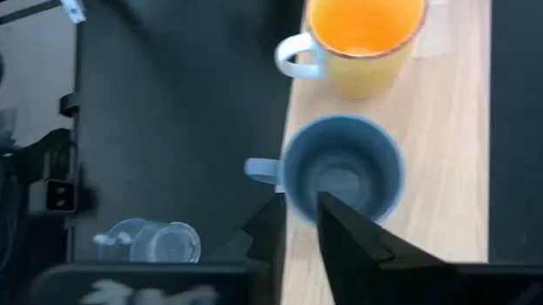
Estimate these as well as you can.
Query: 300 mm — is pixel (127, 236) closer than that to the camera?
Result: no
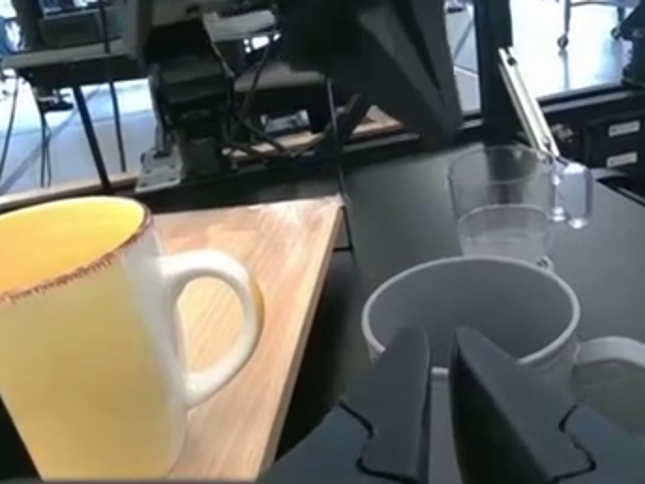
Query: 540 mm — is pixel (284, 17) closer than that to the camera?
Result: yes
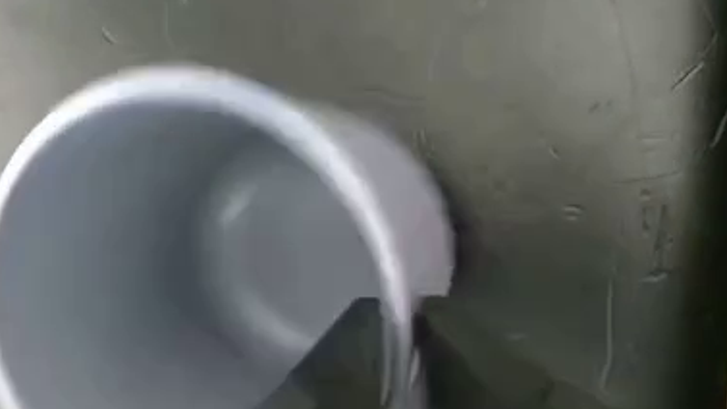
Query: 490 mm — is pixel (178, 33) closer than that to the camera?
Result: yes
